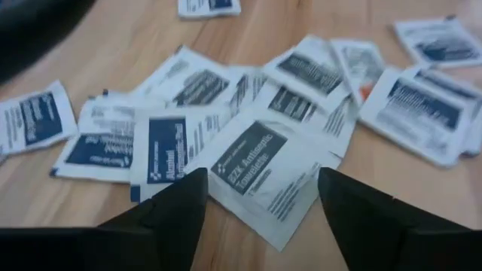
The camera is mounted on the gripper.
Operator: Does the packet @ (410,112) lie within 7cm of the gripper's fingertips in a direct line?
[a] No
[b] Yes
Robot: a
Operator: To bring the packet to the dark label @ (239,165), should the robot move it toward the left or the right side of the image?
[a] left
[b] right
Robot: a
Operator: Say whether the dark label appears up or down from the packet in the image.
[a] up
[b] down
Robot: b
